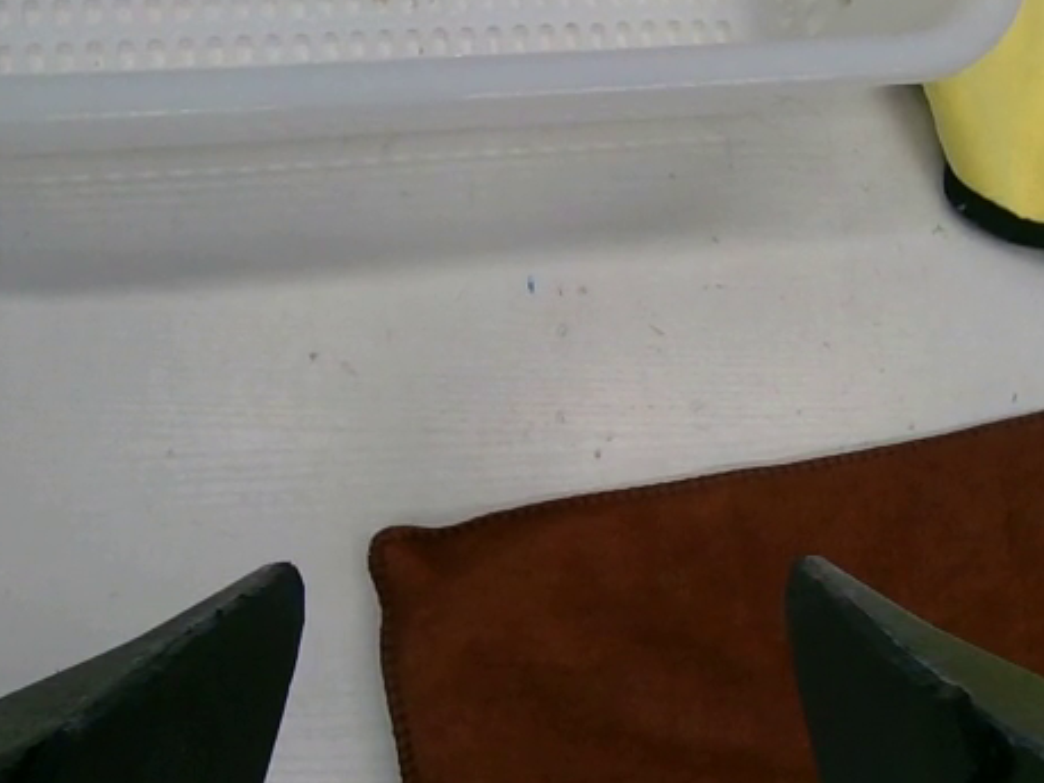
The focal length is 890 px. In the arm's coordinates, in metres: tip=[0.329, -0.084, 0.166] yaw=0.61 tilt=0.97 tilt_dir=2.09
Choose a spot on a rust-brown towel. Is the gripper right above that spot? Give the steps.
Rust-brown towel: at (597, 720)
Going straight down, the gripper lands at: (505, 554)
Offset right in the picture ≈ 0.031 m
Offset up in the picture ≈ -0.055 m
Picture right, in the arm's axes = (cos(yaw), sin(yaw)) = (cos(0.61), sin(0.61)) = (0.820, 0.573)
Picture up, in the arm's axes = (-sin(yaw), cos(yaw)) = (-0.573, 0.820)
Move = offset right × picture right + offset up × picture up = 0.031 × (0.820, 0.573) + (-0.055) × (-0.573, 0.820) = (0.057, -0.027) m
Goal = tip + move = (0.329, -0.084) + (0.057, -0.027) = (0.386, -0.111) m
Length of the move = √(0.057² + (-0.027)²) = 0.063 m
Lined up (within 0.02 m)? 0.063 ≥ 0.02, so no
